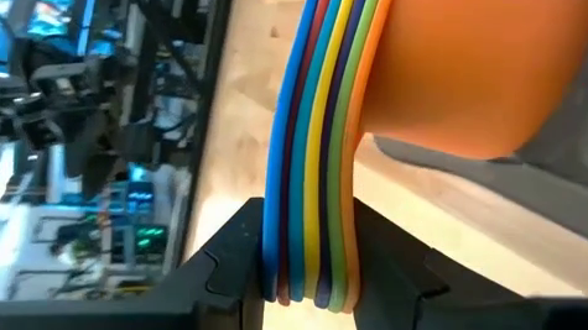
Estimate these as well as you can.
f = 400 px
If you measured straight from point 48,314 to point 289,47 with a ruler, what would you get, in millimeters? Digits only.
499
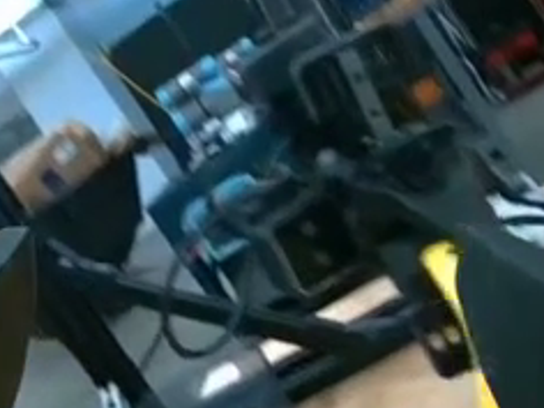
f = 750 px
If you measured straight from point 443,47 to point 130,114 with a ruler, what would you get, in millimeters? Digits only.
2645
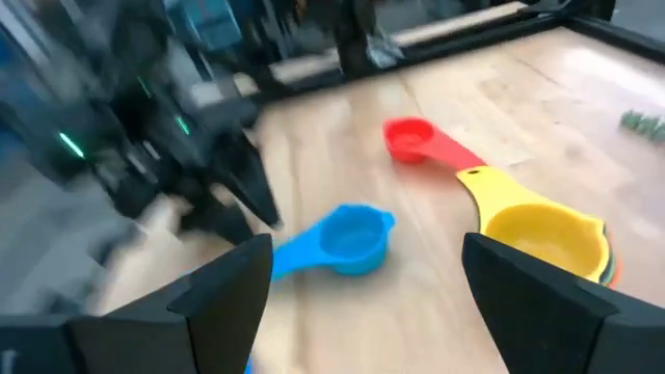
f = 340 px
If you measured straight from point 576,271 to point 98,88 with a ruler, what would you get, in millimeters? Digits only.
396
